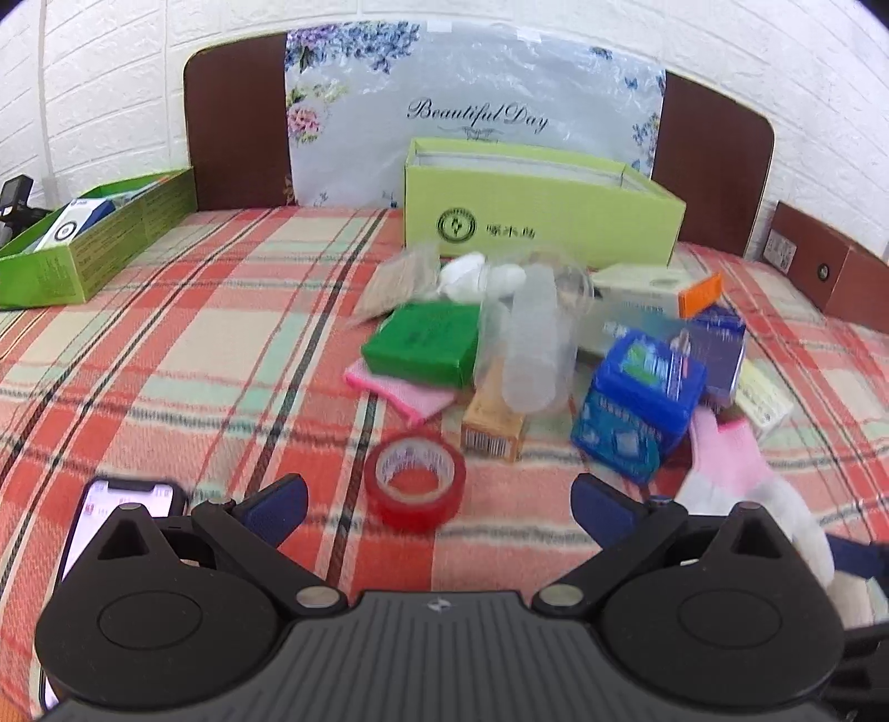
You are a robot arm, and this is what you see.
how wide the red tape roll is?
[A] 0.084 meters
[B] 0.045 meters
[B]
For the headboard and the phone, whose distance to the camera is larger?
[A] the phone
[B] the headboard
[B]
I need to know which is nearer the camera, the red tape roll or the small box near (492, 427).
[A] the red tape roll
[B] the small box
[A]
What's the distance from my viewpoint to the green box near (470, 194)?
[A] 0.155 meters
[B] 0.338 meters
[B]
